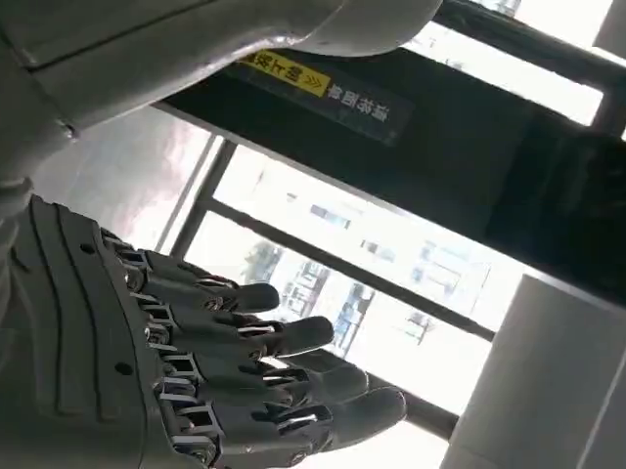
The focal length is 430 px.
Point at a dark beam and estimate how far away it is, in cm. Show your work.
Position in the image: (482, 147)
Endpoints: (443, 225), (502, 89)
Size in the image = √((502 - 443)² + (225 - 89)²) = 148 px
Actual size ≈ 14.0 cm
Depth = focal length × actual size / size in the image = 430 × 14.0 / 148 = 40.7 cm
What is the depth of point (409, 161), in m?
0.393
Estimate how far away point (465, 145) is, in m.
0.391
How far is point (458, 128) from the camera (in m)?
0.393
